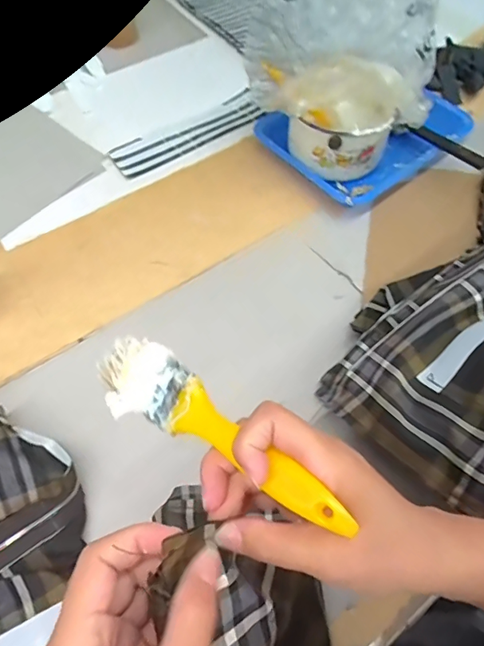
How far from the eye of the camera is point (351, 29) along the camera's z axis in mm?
477

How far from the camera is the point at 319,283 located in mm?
535

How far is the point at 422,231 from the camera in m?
0.675

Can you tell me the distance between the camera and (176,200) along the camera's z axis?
58.5 centimetres

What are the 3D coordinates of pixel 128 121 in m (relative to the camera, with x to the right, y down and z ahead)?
(-0.169, -0.300, 0.666)

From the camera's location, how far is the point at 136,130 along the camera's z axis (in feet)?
2.152

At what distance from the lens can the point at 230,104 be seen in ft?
2.198

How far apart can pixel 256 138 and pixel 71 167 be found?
260mm

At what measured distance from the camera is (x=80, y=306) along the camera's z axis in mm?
531

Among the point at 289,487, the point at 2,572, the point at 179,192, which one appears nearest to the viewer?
the point at 289,487

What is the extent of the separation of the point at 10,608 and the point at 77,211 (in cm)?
42.6

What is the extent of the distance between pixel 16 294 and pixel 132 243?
0.144 meters

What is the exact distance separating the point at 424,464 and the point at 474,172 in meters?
0.392

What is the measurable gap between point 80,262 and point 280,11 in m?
0.358

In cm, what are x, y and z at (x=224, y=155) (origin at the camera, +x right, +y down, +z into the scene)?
(-2.3, -22.3, 59.4)

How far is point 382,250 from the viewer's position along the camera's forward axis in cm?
75.0

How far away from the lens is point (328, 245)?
0.546m

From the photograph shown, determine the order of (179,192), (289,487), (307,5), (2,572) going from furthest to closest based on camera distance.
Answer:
1. (179,192)
2. (307,5)
3. (2,572)
4. (289,487)

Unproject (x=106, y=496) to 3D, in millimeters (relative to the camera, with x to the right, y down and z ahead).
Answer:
(-122, 156, 415)

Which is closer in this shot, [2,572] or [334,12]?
[2,572]

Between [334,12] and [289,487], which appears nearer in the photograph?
[289,487]

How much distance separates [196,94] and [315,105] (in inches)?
9.83

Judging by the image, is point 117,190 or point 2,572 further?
point 117,190
